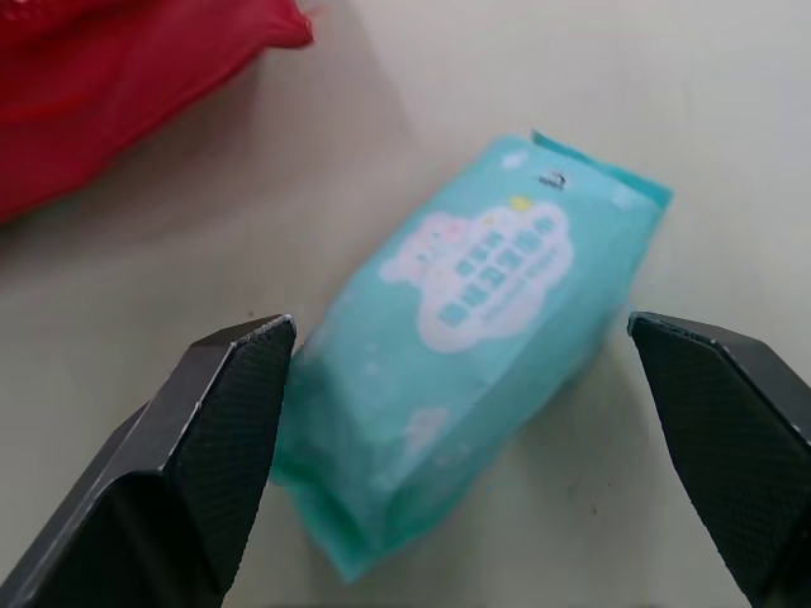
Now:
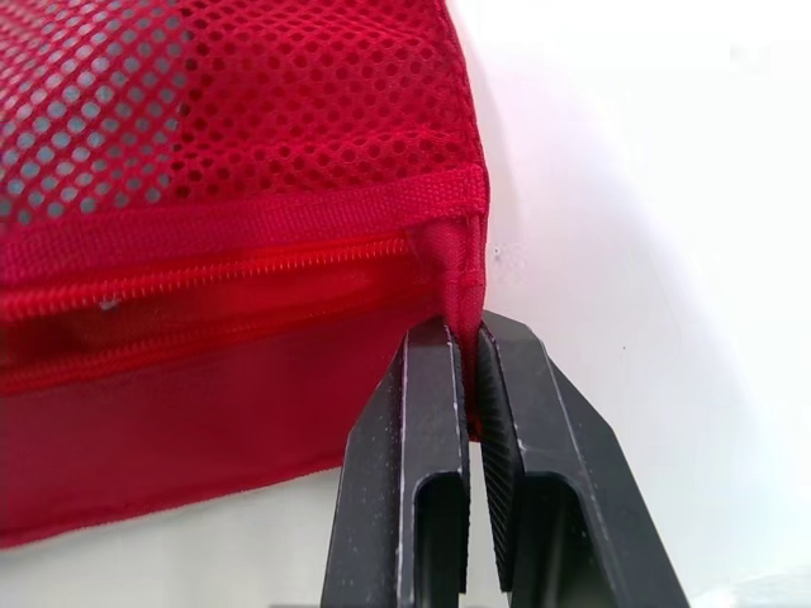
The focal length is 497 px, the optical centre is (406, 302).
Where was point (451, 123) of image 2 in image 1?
out of view
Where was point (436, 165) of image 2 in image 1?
out of view
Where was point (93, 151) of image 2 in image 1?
out of view
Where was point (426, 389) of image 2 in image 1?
moved
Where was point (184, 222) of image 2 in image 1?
out of view
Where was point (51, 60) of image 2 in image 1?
out of view
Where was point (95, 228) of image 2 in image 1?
out of view
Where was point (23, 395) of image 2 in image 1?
out of view
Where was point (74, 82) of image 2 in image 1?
out of view
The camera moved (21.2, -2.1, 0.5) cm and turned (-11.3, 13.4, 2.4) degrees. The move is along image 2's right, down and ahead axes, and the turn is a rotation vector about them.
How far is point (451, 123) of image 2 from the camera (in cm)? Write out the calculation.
Same point in image 1: out of view, so can't triangulate
Depth ≈ 10.1 cm
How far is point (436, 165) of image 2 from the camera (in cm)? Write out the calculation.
Same point in image 1: out of view, so can't triangulate
Depth ≈ 9.7 cm
